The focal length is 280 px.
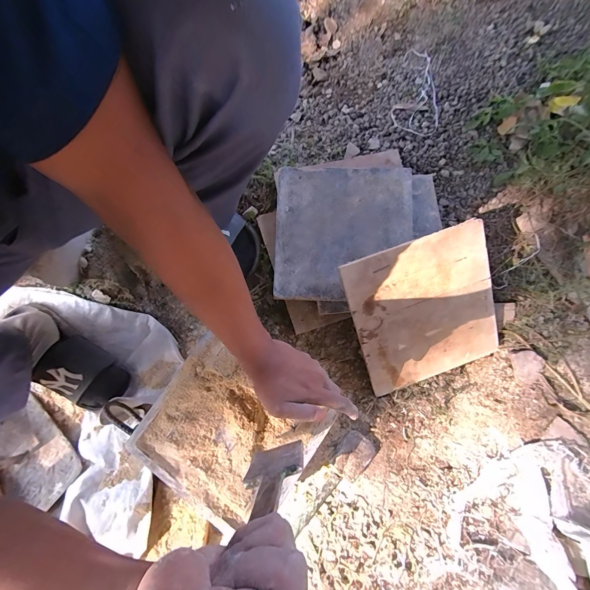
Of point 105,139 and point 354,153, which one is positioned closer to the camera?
point 105,139

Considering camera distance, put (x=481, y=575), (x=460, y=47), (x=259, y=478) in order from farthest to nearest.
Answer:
(x=460, y=47), (x=481, y=575), (x=259, y=478)

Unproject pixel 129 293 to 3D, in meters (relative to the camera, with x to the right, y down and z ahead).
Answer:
(-0.336, -0.003, 0.575)

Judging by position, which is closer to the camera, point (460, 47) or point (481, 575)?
point (481, 575)

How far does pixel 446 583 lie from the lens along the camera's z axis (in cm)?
47.3

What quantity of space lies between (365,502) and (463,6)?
1009mm

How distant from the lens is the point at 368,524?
0.49 m

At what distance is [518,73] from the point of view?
0.57 m

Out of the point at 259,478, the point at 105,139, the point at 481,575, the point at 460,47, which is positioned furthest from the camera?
the point at 460,47

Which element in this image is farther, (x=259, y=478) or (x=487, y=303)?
(x=487, y=303)

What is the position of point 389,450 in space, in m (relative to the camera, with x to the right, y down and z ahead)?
(0.171, 0.280, 0.513)

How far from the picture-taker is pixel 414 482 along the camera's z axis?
50.3cm

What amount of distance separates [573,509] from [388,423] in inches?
12.68

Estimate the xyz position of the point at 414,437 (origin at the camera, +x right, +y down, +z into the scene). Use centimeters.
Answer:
(21.7, 26.0, 51.6)

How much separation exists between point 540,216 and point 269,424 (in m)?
0.62

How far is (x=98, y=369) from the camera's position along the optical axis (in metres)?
0.51

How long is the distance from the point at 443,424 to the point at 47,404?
0.75 m

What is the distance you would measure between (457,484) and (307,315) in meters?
0.39

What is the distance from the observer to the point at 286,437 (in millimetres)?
404

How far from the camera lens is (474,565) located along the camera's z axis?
1.541 ft

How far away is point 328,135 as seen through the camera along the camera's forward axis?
0.61 metres

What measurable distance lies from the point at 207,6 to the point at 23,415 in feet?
2.40

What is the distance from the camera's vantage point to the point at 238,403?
1.342ft
